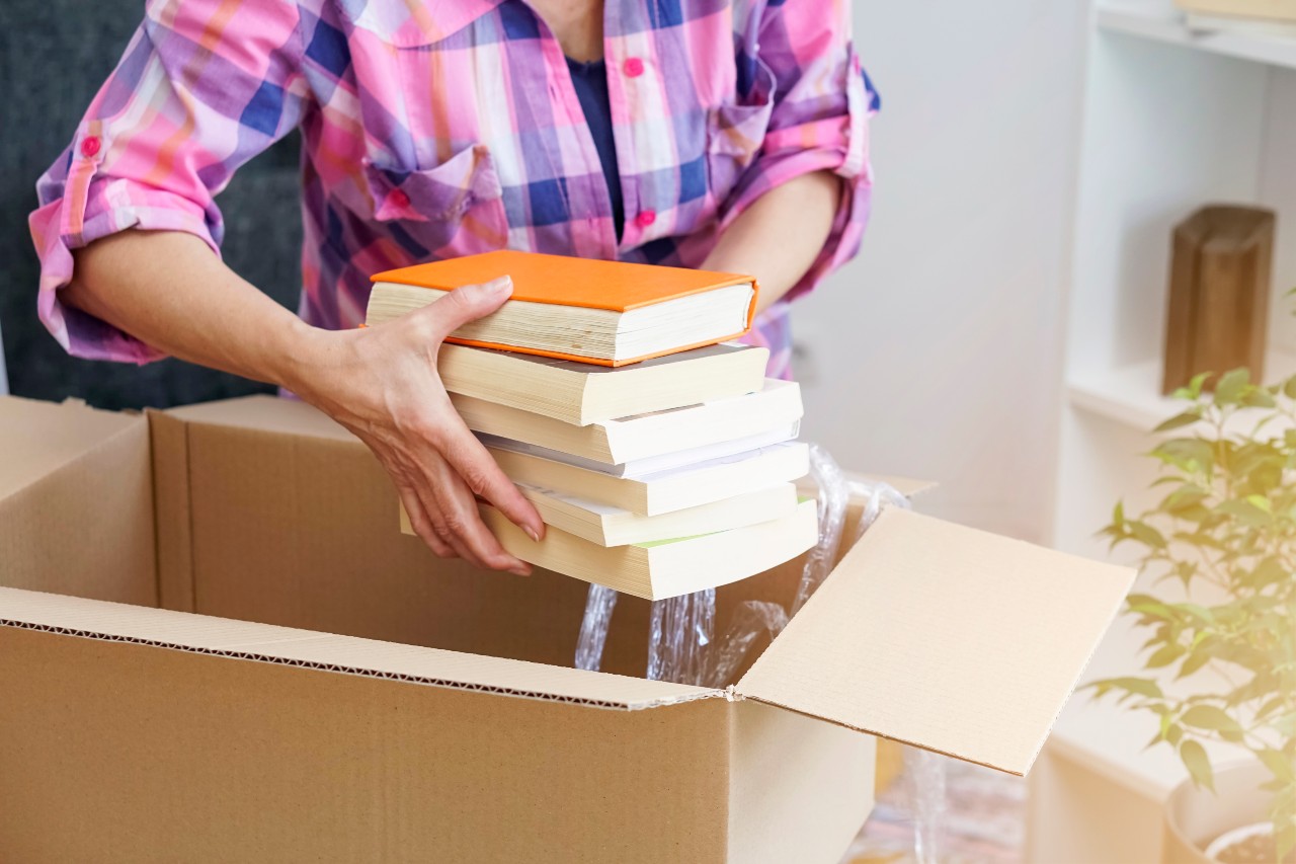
By my estimate, the orange hardcover book at (581, 305) is 1121 millimeters from the camera.
The longest measurement of the wooden object on shelf at (1218, 294) is around 170 millimeters.
Based on the photo, the length of the orange hardcover book at (581, 305) is estimated at 212 millimeters.
The white book at (643, 425) sits 1126 millimeters from the camera.
